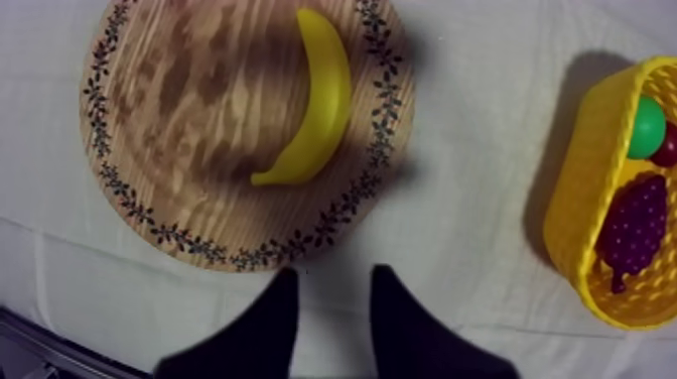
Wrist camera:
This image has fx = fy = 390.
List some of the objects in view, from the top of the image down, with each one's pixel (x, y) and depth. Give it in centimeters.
1. round wooden board: [181, 101]; 31.1 cm
2. yellow banana: [323, 125]; 28.2 cm
3. green ball: [649, 133]; 26.1 cm
4. yellow basket: [595, 164]; 24.7 cm
5. purple grape bunch: [634, 229]; 29.6 cm

